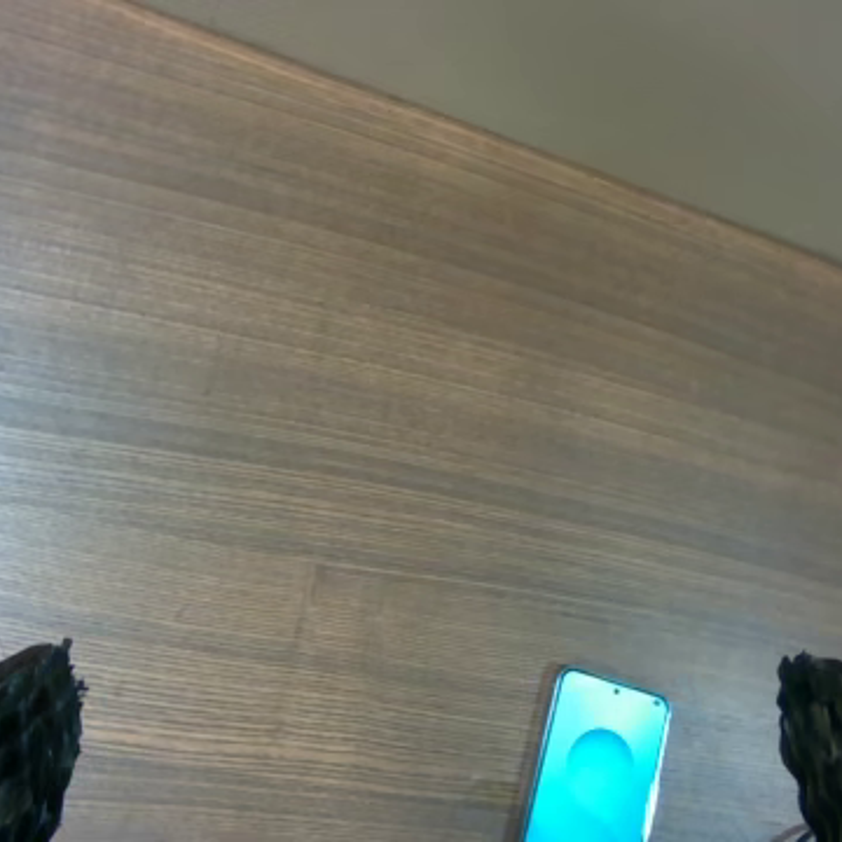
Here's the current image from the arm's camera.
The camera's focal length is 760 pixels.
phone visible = 1
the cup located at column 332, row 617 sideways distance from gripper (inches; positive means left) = not in view
